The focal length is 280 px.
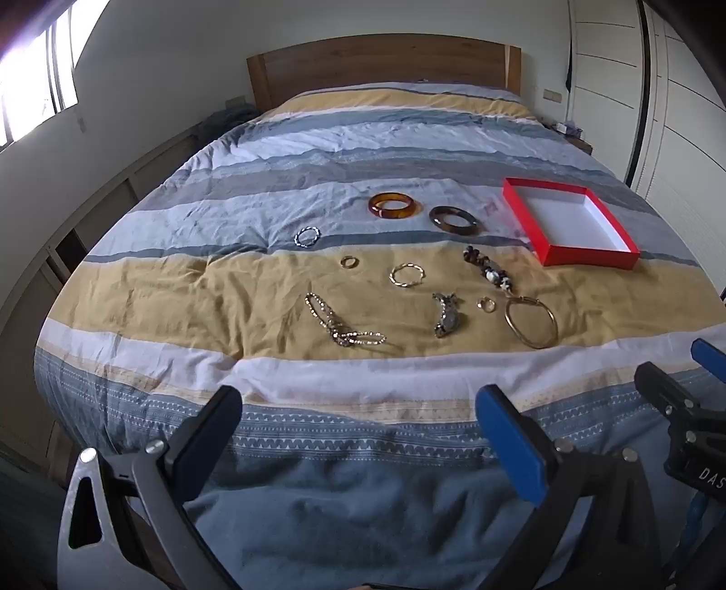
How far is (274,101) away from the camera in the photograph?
1498mm

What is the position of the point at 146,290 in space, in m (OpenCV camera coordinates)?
(-0.348, -0.025, 0.358)

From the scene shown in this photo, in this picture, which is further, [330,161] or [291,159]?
[291,159]

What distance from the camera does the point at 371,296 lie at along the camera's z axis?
1.005 ft

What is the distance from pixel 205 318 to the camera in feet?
1.032

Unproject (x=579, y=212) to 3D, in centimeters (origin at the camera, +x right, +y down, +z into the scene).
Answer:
(43.4, -18.5, 40.0)

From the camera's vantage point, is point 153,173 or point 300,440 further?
point 153,173

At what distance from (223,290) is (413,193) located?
0.351 m

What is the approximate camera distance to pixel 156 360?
0.271 m

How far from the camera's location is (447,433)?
0.202 meters

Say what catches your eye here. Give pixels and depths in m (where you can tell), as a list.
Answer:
- window (31, 86)
- amber bangle (393, 204)
- empty red box (569, 222): 0.383 m
- dark brown bangle (455, 220)
- watch (445, 314): 0.280 m
- beaded bracelet (490, 270)

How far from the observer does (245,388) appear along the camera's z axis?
24.8 cm

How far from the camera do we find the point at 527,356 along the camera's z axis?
0.238m

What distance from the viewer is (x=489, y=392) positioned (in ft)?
0.328

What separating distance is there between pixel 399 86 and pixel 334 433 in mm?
1680

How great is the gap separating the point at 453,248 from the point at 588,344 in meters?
0.215

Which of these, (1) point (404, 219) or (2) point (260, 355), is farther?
(1) point (404, 219)

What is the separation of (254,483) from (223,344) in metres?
0.162
